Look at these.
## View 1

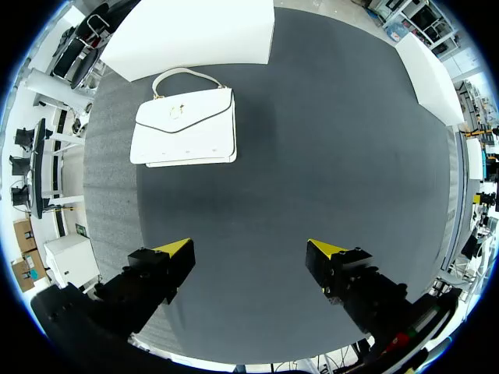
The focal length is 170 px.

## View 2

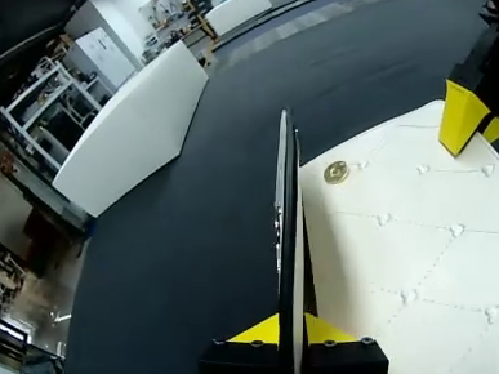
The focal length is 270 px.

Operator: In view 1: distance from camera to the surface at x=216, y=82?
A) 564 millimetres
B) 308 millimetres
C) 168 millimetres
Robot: B
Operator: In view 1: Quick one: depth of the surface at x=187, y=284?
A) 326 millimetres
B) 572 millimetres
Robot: A
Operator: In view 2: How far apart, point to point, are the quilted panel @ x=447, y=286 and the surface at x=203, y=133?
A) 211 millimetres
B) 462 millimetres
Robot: B
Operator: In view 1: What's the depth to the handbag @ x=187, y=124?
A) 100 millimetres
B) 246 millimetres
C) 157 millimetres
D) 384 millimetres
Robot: B
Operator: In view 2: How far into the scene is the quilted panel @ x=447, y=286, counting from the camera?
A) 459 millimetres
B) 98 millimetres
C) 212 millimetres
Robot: B
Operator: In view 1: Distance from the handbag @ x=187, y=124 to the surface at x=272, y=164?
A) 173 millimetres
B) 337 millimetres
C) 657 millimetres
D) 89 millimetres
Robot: A
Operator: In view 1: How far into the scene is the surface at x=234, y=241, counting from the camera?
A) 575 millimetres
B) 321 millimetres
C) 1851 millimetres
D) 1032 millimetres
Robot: B
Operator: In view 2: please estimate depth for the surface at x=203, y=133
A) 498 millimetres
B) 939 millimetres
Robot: A
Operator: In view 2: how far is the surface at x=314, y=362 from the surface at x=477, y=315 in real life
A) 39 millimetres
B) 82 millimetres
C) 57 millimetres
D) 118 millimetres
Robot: B
